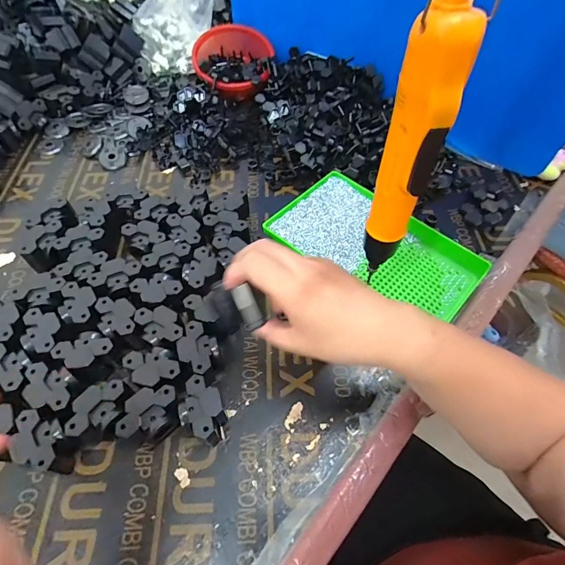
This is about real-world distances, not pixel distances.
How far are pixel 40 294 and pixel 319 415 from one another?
1.084 ft

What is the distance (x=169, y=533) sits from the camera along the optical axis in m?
0.31

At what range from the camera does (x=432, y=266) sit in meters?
0.45

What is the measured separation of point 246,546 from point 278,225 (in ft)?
1.11

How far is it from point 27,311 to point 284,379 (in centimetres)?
28.4

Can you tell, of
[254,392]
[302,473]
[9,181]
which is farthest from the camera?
[9,181]

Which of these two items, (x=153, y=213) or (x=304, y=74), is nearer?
(x=153, y=213)

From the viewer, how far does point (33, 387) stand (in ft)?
1.11

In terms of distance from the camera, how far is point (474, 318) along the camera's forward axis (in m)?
0.42

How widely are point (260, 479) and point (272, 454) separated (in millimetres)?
24

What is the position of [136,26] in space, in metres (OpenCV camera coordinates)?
(-0.271, -0.477, 0.660)

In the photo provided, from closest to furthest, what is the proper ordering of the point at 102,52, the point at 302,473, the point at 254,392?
the point at 302,473 < the point at 254,392 < the point at 102,52

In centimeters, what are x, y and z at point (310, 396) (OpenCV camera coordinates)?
(3.0, 12.1, 37.2)

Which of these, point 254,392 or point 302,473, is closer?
point 302,473

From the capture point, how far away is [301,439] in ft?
1.15

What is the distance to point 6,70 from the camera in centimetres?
61.7

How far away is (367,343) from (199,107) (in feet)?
1.78

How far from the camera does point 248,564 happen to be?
29.8cm

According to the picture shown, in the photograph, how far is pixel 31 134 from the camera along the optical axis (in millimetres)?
603

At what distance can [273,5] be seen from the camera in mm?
607

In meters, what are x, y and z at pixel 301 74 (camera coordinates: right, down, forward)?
(0.032, -0.350, 0.594)

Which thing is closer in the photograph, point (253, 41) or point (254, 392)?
point (254, 392)

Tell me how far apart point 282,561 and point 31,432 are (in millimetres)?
243
